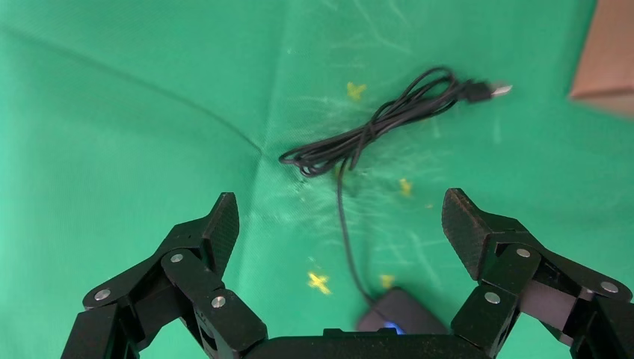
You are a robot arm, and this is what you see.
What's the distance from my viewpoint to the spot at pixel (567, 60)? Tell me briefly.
It's about 268 mm away.
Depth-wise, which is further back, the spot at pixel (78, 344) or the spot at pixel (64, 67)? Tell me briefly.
The spot at pixel (64, 67) is further away.
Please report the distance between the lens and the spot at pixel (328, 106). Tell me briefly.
Approximately 225 mm.
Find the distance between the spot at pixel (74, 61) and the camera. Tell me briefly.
That's 187 mm.
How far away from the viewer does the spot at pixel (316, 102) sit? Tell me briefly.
The depth is 223 mm.
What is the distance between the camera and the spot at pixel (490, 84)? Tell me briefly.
That's 252 mm.
